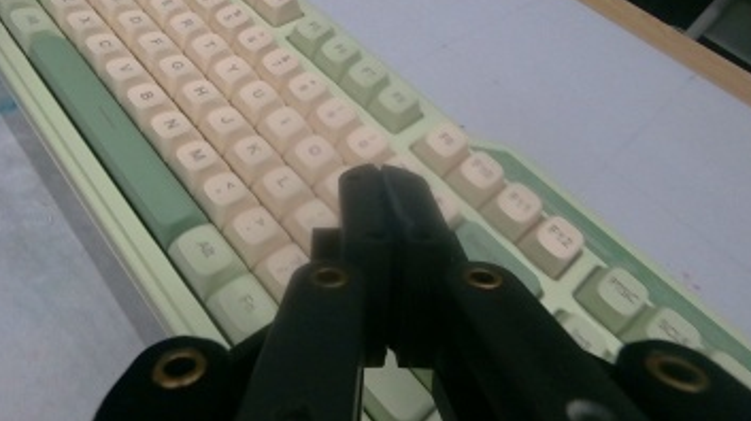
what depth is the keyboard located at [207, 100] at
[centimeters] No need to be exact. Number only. 19
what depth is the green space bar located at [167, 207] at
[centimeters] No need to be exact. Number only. 16
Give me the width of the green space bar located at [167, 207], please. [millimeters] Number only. 17
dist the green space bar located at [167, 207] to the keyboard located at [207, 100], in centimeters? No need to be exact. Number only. 5
